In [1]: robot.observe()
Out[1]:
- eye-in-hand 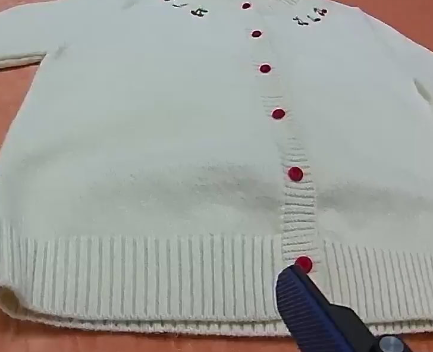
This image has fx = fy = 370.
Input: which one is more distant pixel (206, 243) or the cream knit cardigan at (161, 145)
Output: cream knit cardigan at (161, 145)
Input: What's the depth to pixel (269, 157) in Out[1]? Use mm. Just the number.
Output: 325
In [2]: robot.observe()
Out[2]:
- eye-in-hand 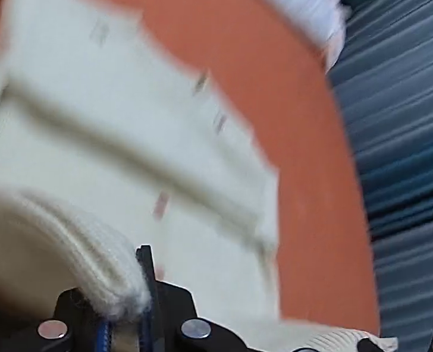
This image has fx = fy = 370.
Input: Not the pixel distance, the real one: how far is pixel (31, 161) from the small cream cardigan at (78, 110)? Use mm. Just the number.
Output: 66
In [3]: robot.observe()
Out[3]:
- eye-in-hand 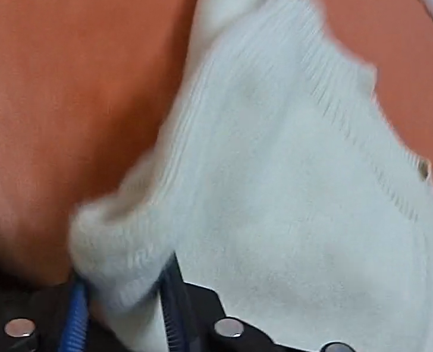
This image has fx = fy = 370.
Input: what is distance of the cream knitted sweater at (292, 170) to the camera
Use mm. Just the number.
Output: 197
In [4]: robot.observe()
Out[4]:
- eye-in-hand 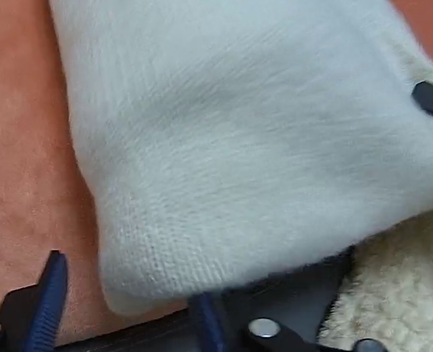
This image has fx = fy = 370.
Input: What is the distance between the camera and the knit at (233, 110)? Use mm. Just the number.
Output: 115
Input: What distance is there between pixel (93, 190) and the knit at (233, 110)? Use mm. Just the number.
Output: 55
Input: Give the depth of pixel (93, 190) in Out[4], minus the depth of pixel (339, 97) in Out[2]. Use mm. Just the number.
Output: -2119
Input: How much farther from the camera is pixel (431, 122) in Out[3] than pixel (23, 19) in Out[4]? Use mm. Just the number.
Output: 385
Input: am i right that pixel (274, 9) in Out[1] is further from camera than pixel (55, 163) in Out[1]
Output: Yes
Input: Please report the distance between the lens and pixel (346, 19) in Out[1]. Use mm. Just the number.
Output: 556
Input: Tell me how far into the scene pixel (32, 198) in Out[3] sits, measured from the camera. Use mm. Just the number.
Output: 132
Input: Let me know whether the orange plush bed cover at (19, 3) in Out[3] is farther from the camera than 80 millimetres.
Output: Yes
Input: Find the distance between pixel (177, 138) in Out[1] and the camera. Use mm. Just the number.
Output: 326
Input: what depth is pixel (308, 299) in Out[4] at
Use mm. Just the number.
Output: 207
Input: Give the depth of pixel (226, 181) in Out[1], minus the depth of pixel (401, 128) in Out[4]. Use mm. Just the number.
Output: 177
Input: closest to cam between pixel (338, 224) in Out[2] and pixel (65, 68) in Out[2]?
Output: pixel (65, 68) in Out[2]
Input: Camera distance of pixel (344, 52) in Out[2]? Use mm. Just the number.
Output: 2320
